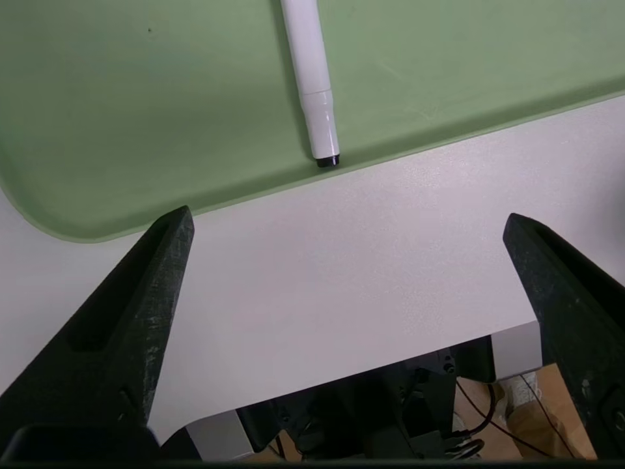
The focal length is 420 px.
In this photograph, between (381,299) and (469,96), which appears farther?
(381,299)

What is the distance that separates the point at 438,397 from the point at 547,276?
0.398m

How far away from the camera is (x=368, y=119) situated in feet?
0.711

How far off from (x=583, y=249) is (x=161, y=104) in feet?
0.865

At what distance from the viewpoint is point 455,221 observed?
0.809 feet

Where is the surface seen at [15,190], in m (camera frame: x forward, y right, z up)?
(0.209, -0.148, 0.022)

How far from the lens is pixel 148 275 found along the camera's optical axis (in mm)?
91

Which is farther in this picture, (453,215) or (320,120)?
(453,215)

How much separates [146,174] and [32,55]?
0.070 meters

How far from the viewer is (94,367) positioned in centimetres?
6.9

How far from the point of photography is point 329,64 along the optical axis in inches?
8.05

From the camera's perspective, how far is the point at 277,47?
7.83 inches

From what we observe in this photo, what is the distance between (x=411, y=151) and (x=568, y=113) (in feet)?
0.303

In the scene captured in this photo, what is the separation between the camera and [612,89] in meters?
0.227

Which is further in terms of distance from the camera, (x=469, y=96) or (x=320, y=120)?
(x=469, y=96)

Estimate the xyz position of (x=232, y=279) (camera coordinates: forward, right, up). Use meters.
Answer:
(0.243, -0.046, -0.026)

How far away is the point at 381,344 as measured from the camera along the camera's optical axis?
27.4 centimetres
